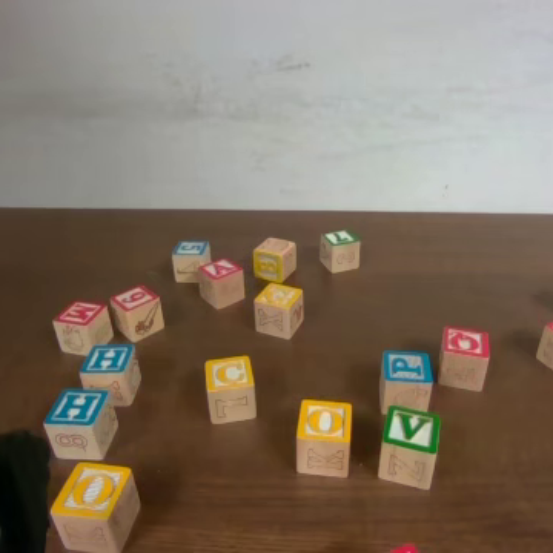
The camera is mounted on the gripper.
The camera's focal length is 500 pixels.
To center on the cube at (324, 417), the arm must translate right.
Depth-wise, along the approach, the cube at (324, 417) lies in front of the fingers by 6 in.
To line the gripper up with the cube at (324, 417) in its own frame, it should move 1 in to the right and 5 in down.
